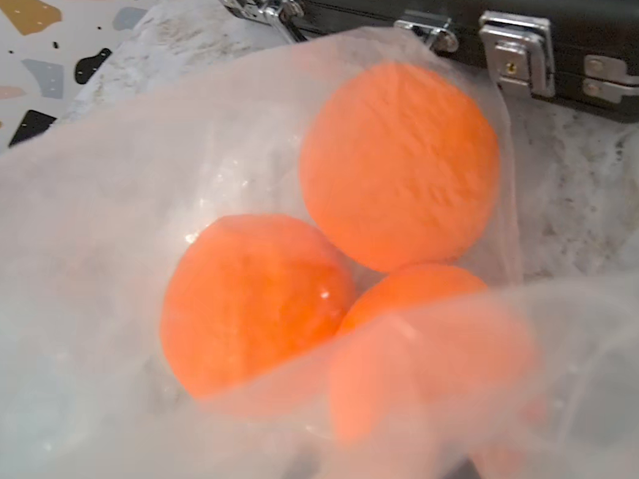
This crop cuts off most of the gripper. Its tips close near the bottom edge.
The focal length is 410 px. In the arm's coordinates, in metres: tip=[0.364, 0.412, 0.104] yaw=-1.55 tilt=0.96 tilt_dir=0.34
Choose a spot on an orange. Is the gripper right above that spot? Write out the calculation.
Orange: at (424, 187)
Spot straight below the gripper: (466, 452)
Offset right in the image ≈ 0.004 m
Offset up in the image ≈ 0.081 m
Image right, in the arm's axes = (cos(yaw), sin(yaw)) = (cos(-1.55), sin(-1.55)) = (0.021, -1.000)
Image up, in the arm's axes = (-sin(yaw), cos(yaw)) = (1.000, 0.021)
Move = offset right × image right + offset up × image up = 0.004 × (0.021, -1.000) + 0.081 × (1.000, 0.021) = (0.081, -0.002) m
Target = tip + move = (0.364, 0.412) + (0.081, -0.002) = (0.445, 0.410) m
Length of the move = √(0.081² + (-0.002)²) = 0.081 m
Lined up (within 0.02 m)? 0.081 ≥ 0.02, so no
